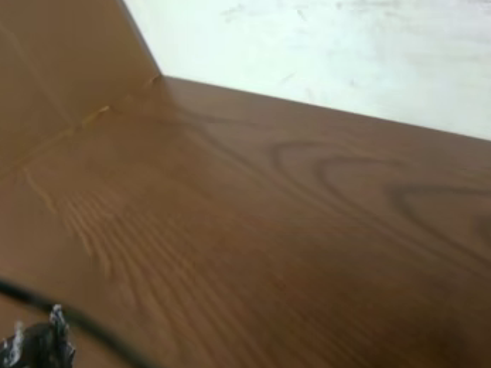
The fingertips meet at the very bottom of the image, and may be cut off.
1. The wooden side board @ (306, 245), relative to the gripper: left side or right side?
right
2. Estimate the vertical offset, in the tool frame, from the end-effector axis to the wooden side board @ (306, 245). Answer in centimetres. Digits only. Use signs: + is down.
15.4
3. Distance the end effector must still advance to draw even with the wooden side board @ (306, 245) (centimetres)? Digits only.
30.5
